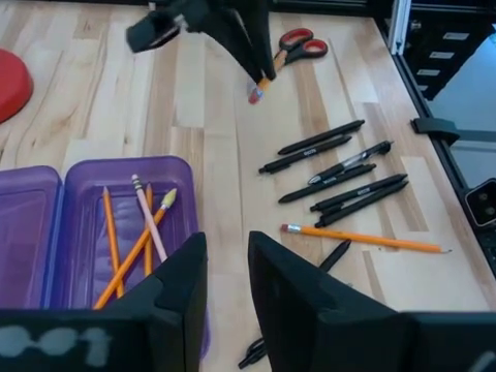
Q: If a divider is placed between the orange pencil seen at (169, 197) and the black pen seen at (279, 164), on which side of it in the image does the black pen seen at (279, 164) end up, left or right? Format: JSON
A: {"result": "right"}
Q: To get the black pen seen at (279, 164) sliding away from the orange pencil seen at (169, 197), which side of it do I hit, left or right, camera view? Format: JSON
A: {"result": "left"}
